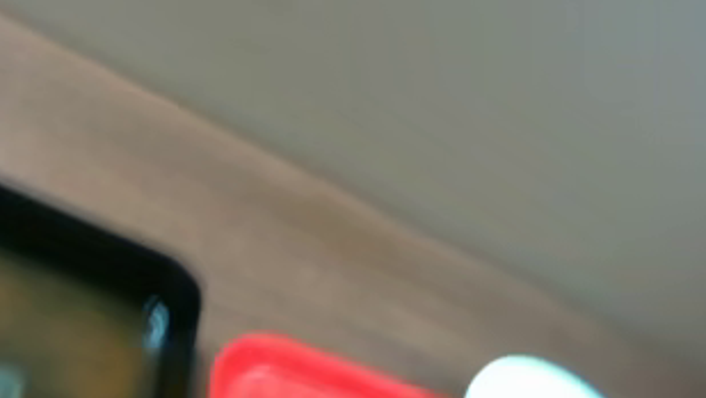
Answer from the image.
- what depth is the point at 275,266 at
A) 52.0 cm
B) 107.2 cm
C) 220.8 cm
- A) 52.0 cm
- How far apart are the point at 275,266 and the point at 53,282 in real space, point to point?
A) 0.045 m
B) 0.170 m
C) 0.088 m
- B) 0.170 m
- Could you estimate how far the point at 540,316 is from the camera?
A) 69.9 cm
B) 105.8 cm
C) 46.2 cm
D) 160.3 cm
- A) 69.9 cm
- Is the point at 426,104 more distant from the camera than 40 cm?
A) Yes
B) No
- A) Yes
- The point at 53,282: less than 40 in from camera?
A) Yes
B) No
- A) Yes
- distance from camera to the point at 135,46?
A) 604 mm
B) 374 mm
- A) 604 mm
